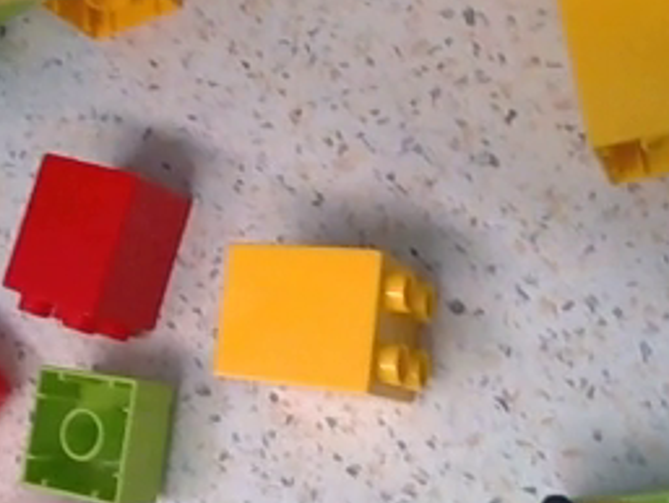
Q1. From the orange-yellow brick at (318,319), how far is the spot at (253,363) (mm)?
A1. About 18 millimetres, straight-line.

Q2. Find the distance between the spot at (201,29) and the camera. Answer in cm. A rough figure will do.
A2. Maybe 29 centimetres.

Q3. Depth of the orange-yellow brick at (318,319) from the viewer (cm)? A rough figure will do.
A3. It's roughly 23 centimetres from the lens.

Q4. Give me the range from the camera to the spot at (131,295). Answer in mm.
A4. 267 millimetres.

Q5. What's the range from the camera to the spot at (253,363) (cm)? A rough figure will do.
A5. 23 centimetres or so.

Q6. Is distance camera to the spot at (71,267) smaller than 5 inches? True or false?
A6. false

